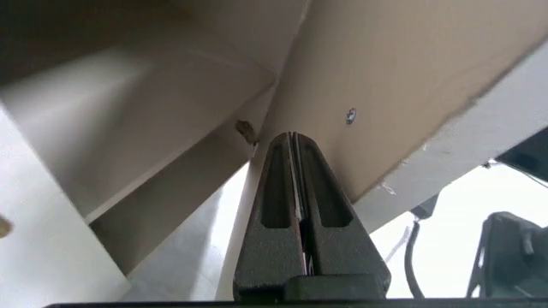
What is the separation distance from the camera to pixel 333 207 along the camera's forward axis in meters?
0.081
